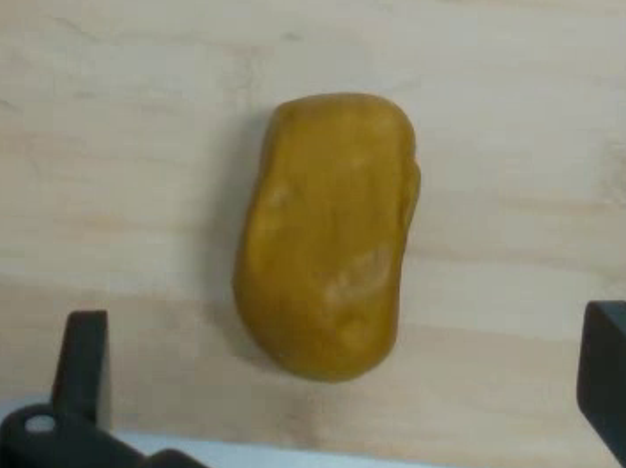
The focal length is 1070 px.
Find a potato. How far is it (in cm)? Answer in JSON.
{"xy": [329, 234], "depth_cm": 32.8}
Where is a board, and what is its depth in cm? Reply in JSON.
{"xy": [131, 59], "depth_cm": 39.1}
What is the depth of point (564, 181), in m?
0.381
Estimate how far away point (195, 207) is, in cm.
37.6
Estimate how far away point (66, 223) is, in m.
0.374
